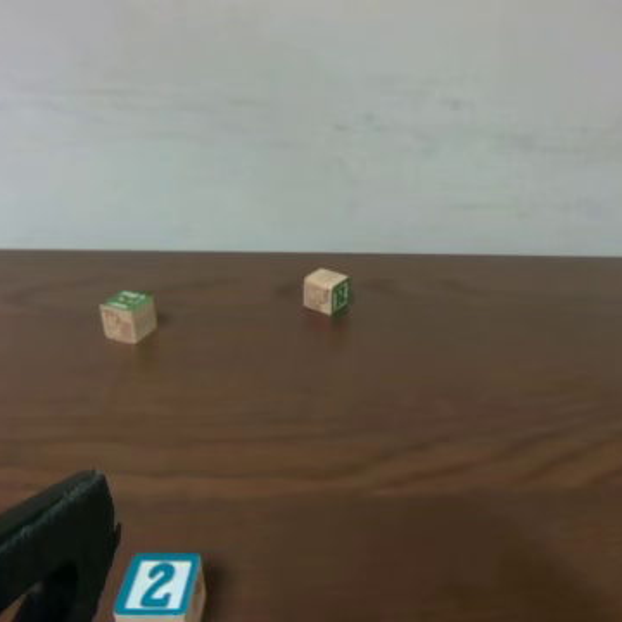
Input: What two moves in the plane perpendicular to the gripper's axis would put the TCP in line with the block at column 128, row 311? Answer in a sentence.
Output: Move the gripper 7.6 inches left and 4.4 inches down.
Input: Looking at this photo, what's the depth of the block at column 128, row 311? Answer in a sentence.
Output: I'd say 17.0 inches.
